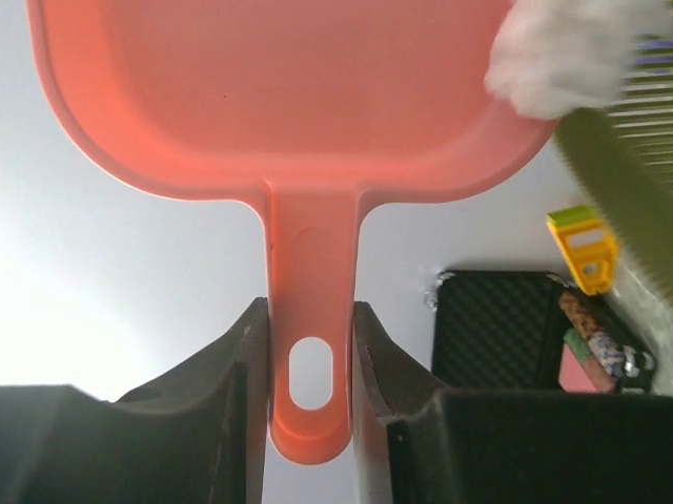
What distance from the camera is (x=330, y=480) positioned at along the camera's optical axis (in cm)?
101.1

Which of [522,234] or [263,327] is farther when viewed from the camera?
[522,234]

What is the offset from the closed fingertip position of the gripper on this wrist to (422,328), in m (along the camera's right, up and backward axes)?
(0.174, -0.131, -0.746)

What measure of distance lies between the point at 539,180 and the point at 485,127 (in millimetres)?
578

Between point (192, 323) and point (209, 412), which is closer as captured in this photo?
point (209, 412)

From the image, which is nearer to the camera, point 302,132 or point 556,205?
point 302,132

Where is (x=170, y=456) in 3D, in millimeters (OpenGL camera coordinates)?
(-19, -23, -51)

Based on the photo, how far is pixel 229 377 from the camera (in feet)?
0.269

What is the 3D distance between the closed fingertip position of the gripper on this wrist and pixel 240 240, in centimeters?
63.5

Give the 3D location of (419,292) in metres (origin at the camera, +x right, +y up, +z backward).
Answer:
(0.150, -0.074, -0.832)

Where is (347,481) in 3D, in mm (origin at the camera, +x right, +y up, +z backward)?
(24, -508, -1007)

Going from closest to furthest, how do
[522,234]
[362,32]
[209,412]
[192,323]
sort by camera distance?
[209,412]
[362,32]
[522,234]
[192,323]

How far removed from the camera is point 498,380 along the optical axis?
0.860 meters

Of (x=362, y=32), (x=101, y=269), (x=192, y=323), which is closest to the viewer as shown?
(x=362, y=32)

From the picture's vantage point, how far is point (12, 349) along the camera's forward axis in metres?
0.989

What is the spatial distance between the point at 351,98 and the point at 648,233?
0.092 meters

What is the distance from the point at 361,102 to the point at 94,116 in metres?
0.078

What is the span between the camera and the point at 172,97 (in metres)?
0.140

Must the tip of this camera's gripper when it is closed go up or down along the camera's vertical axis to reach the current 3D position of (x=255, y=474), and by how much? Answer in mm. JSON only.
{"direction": "down", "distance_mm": 28}

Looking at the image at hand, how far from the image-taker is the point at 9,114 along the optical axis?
643 millimetres

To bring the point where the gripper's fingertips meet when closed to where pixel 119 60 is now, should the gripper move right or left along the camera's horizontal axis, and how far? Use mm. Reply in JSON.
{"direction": "left", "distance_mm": 58}

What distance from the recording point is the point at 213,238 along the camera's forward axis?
76.5 cm

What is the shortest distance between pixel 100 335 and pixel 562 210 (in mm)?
900

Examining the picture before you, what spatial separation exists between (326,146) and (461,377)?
805 mm

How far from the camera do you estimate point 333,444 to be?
0.456 ft

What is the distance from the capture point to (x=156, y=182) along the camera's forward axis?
0.401 feet

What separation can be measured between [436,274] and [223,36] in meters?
0.707
